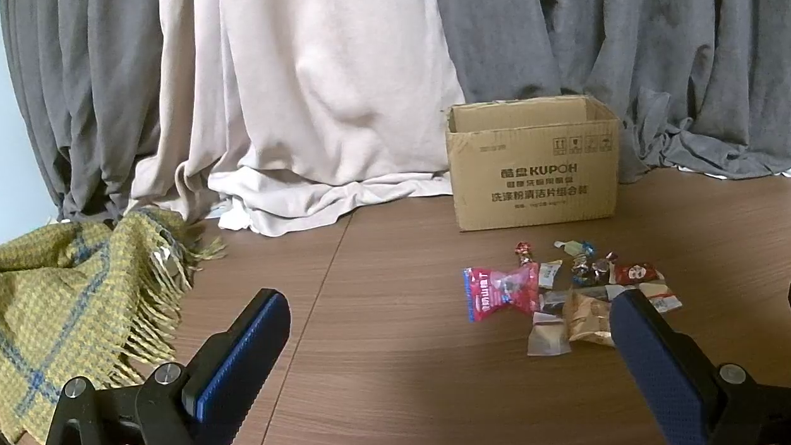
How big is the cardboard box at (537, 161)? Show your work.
True size ~ 22.5 cm
Edges: (450, 169), (617, 154)
Size in pixels = sqrt((617 - 450)**2 + (169 - 154)**2) = 168 px
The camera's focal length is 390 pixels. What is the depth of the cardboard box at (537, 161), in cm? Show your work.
Depth = focal length * true size / size in pixels = 390 * 22.5 / 168 = 52.2 cm
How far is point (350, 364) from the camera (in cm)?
34.6
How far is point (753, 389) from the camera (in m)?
0.053
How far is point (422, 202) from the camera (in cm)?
65.6
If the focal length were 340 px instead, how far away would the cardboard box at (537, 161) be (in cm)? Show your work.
Depth = focal length * true size / size in pixels = 340 * 22.5 / 168 = 45.5 cm
